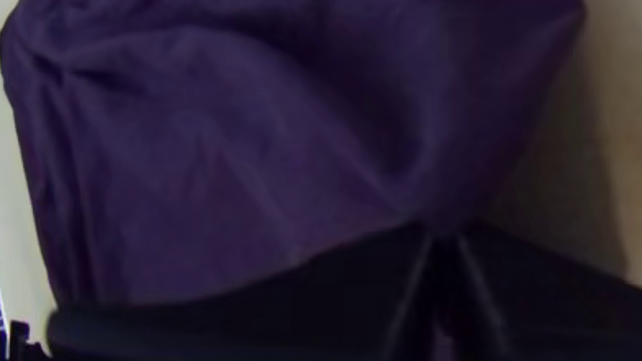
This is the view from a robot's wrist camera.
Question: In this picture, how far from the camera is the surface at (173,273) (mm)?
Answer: I'd estimate 366 millimetres.

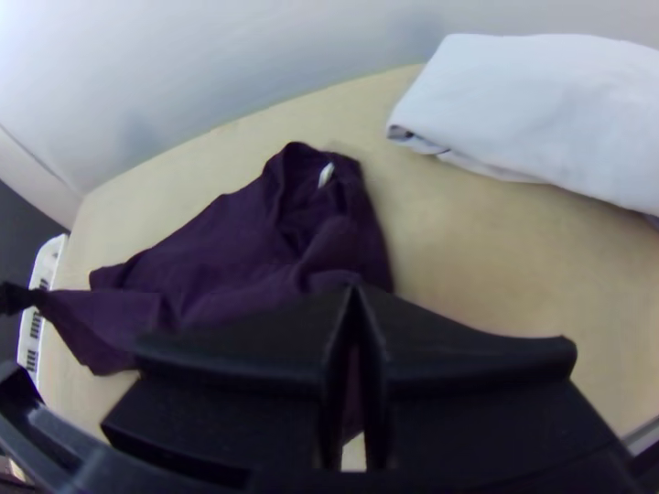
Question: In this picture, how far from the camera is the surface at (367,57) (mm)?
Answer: I'd estimate 466 millimetres.

